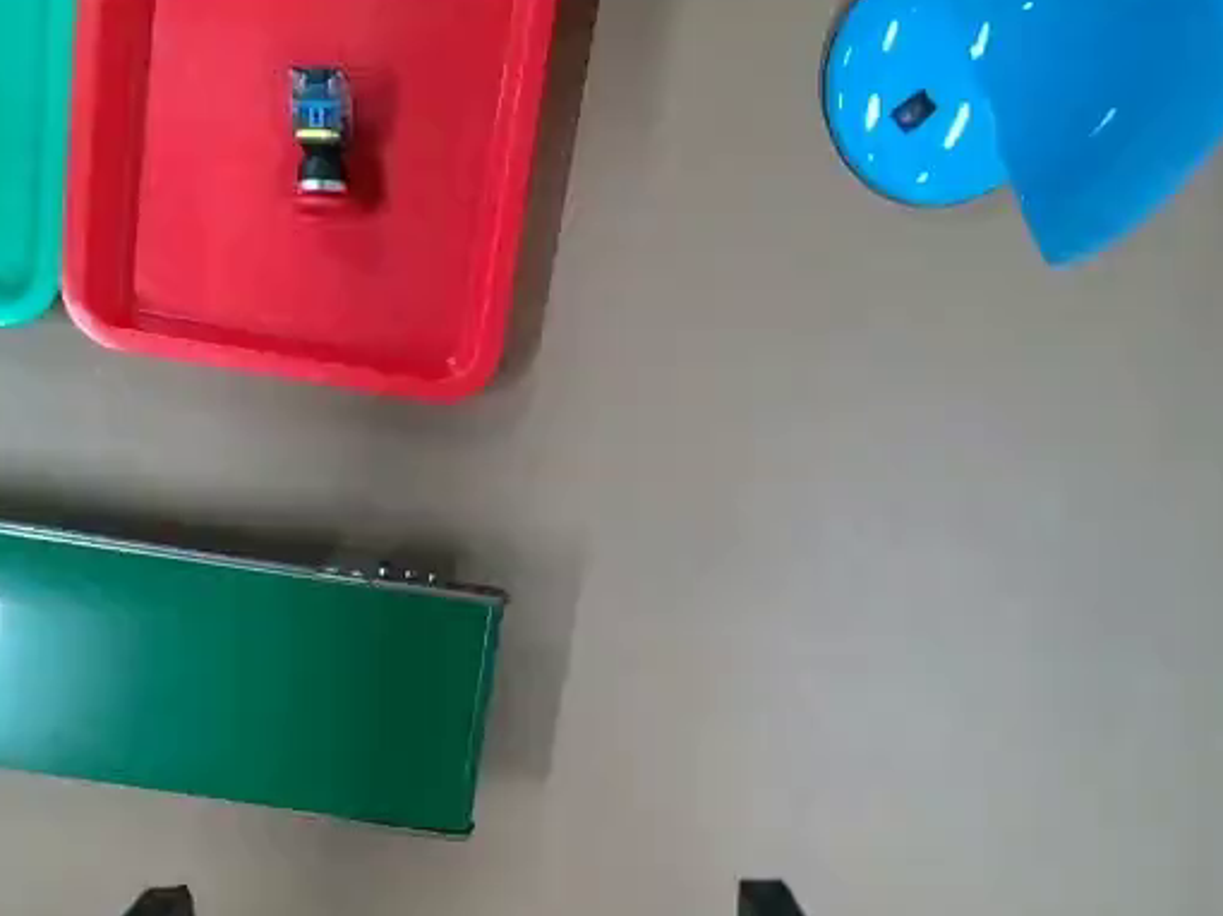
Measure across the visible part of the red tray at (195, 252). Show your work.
Actual size ≈ 26.0 cm
Edge pixels: (72, 168), (525, 193)
Size in the image = sqrt((525 - 72)^2 + (193 - 168)^2) = 454 px
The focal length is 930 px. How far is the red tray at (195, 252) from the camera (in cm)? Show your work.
Distance from the camera = focal length * actual size / size in the image = 930 * 26.0 / 454 = 53.3 cm
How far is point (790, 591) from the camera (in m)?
0.620
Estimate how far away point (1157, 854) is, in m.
0.664
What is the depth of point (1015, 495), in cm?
60.6
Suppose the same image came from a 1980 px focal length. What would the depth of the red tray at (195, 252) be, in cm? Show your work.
Distance from the camera = focal length * actual size / size in the image = 1980 * 26.0 / 454 = 113.4 cm
